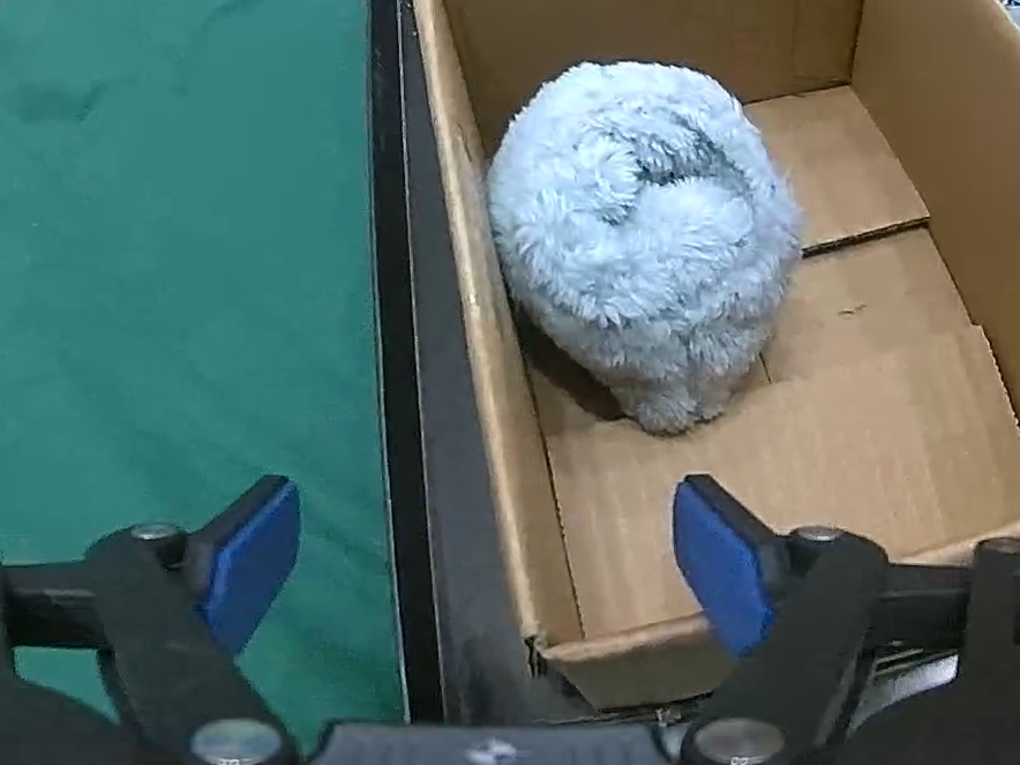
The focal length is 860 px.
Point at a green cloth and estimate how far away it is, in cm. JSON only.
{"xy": [74, 293], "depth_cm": 33.4}
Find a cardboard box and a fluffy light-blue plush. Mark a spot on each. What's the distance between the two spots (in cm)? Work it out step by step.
Cardboard box: at (984, 355), depth: about 22.9 cm
Fluffy light-blue plush: at (645, 216), depth: about 20.9 cm
Offset across the image: about 11.8 cm
Depth offset = 22.9 - 20.9 = 2.0 cm
Straight-line distance = sqrt(offset across the image^2 + depth offset^2) = sqrt(11.8^2 + 2.0^2) = 12.0 cm
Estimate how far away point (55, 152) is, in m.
0.385
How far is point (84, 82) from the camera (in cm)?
40.9
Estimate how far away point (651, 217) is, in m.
0.209
